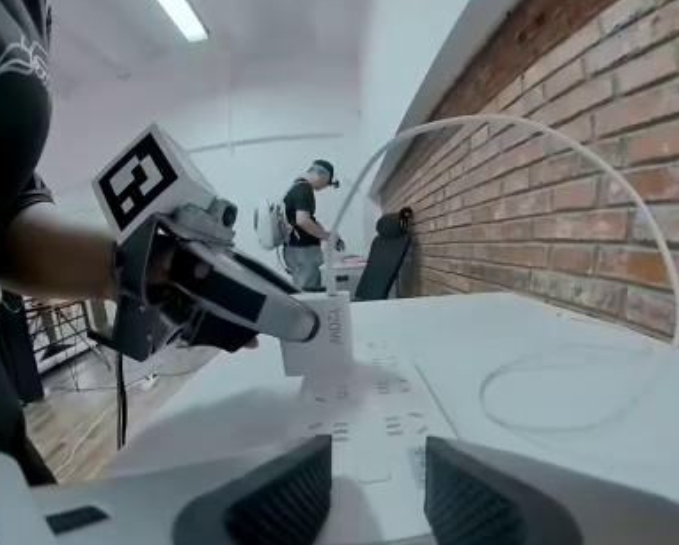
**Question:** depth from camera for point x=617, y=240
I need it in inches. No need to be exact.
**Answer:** The depth is 11 inches.

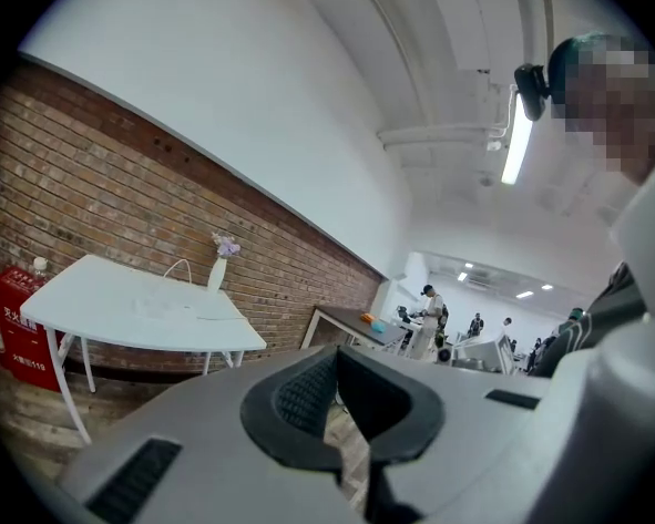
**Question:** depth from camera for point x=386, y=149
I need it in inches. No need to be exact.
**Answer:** The depth is 71 inches.

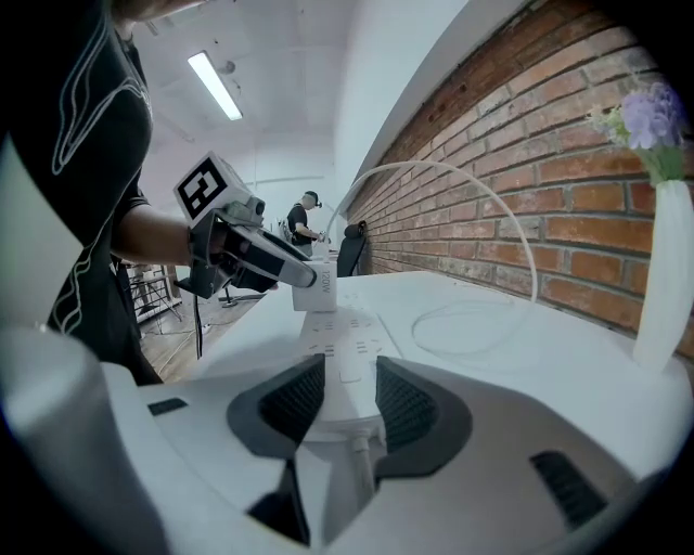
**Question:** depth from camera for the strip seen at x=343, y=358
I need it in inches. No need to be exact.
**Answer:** The depth is 5 inches.

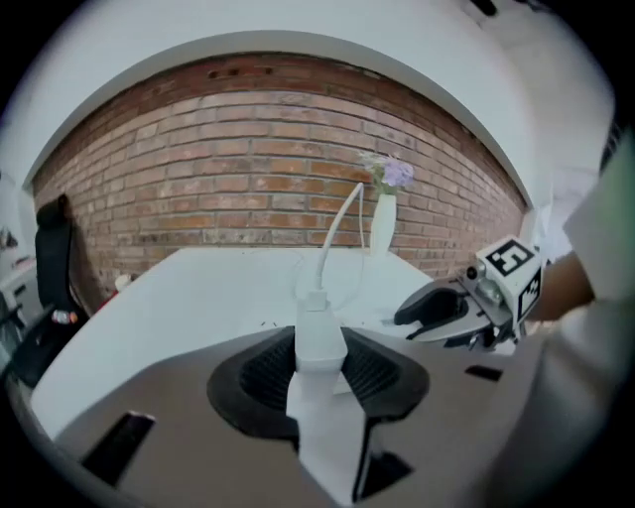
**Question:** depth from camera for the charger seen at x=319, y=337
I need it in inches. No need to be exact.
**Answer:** The depth is 4 inches.

